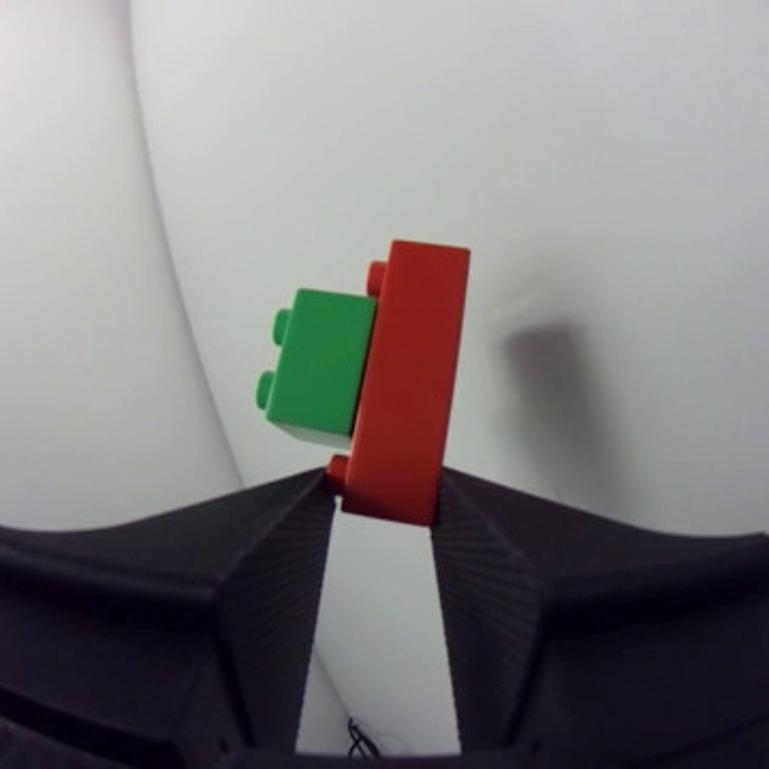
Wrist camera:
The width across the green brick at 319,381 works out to two centimetres.
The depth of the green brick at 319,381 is eleven centimetres.
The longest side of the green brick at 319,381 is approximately three centimetres.
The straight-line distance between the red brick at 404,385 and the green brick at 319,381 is two centimetres.
